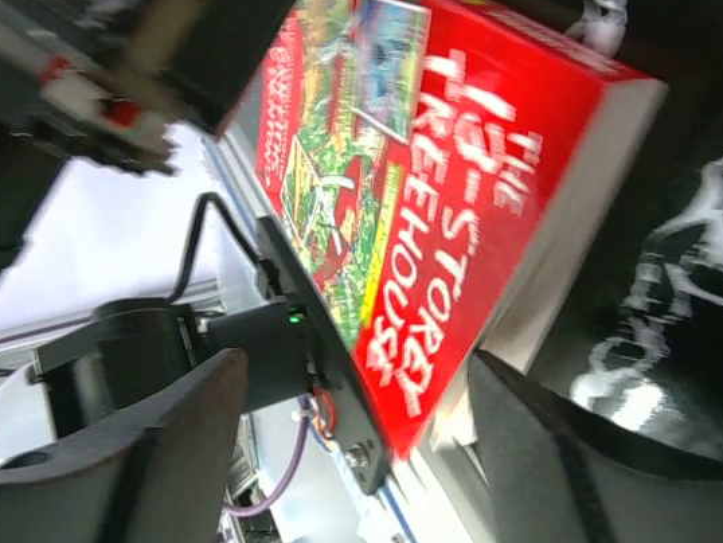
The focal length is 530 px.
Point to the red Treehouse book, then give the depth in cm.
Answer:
(437, 191), 15.0 cm

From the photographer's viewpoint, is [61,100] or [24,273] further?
[24,273]

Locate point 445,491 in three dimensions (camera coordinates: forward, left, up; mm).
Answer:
(233, -38, -99)

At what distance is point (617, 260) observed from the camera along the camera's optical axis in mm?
125

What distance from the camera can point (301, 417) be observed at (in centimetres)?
41.4

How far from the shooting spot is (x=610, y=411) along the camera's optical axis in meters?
0.137

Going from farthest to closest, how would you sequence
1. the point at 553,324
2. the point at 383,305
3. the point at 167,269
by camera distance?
the point at 167,269 → the point at 383,305 → the point at 553,324

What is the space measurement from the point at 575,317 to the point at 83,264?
586 millimetres

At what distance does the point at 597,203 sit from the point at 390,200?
0.069 m

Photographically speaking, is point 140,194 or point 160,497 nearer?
point 160,497

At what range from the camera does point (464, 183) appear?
13.9 cm

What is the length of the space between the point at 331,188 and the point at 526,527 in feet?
0.495

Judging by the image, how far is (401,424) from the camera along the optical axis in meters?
0.186

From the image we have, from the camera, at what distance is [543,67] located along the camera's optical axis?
0.112 metres

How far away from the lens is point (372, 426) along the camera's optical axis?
10.84 inches

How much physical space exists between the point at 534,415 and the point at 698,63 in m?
0.072

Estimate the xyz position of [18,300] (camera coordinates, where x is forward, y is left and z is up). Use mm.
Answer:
(590, 389, -33)

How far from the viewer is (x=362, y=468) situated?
304 millimetres
